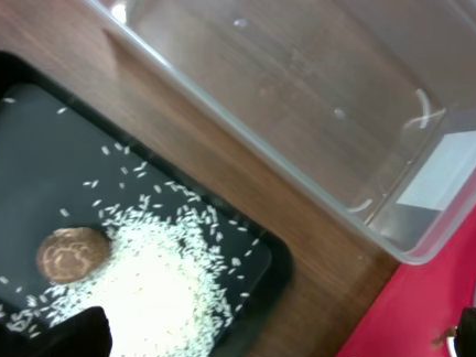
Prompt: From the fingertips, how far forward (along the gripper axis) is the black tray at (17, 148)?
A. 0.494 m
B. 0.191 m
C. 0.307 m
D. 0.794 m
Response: B. 0.191 m

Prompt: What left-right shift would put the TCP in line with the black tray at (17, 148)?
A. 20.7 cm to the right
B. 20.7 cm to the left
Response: B. 20.7 cm to the left

